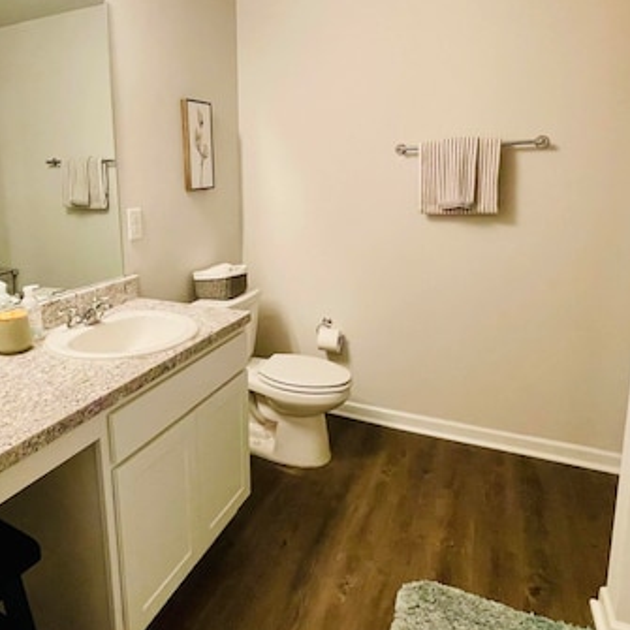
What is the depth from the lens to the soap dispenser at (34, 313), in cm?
150.9
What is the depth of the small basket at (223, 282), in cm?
229.3
